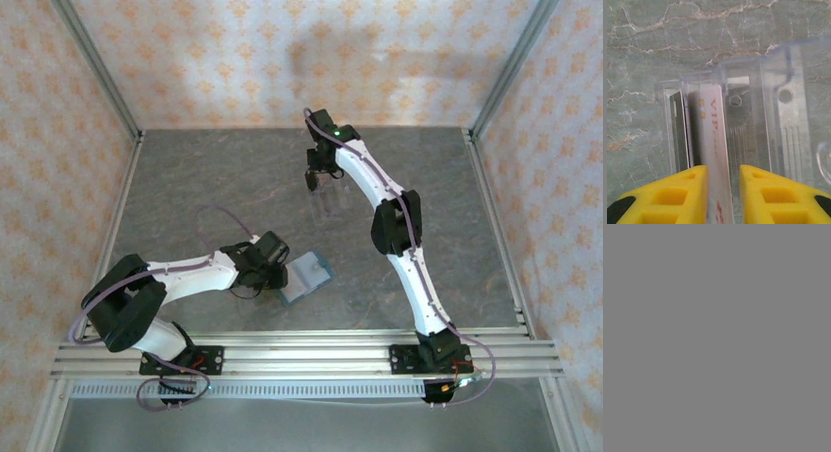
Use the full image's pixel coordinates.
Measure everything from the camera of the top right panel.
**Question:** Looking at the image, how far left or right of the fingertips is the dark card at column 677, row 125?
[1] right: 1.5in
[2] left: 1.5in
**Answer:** 2

